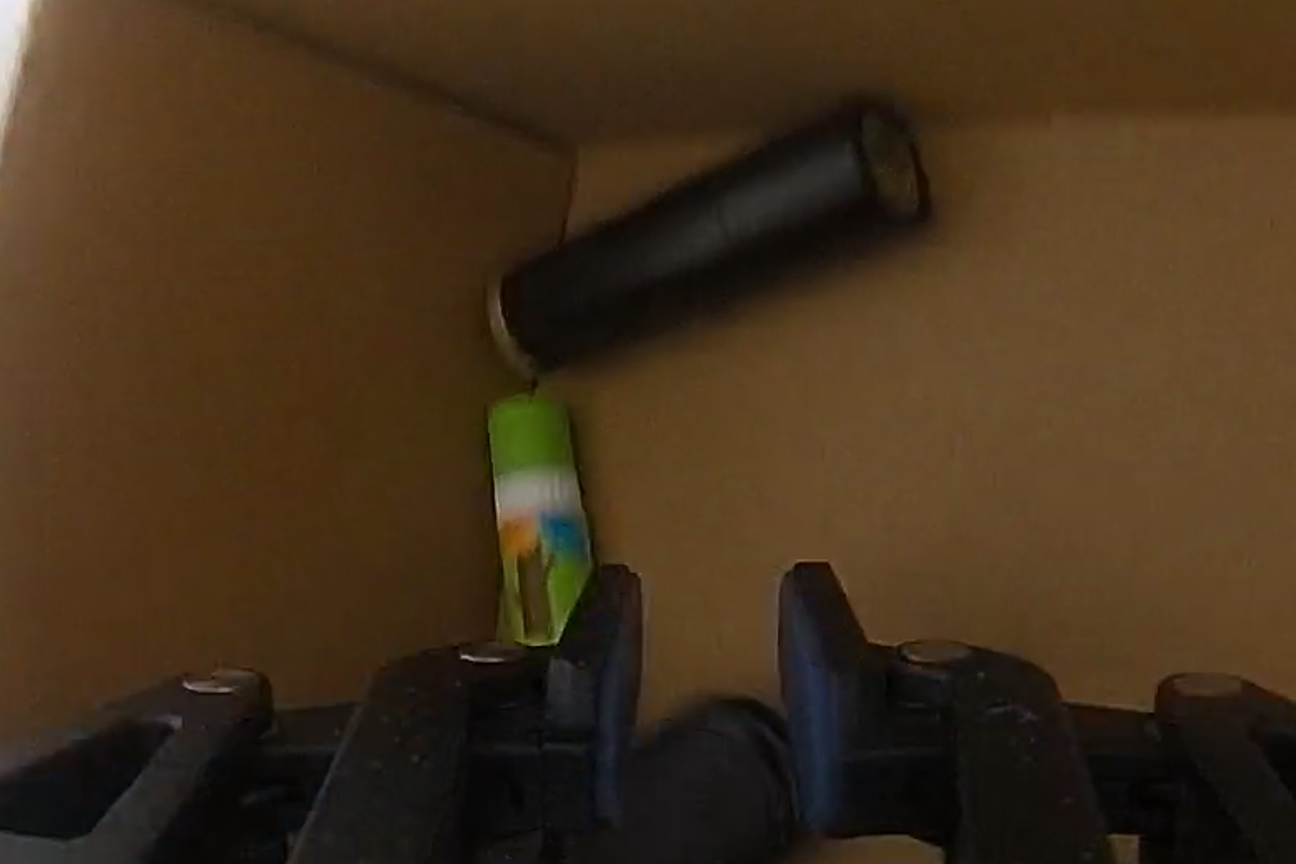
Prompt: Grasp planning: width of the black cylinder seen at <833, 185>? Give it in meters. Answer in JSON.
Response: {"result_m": 0.021}

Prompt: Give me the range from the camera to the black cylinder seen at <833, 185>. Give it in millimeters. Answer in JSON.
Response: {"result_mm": 192}

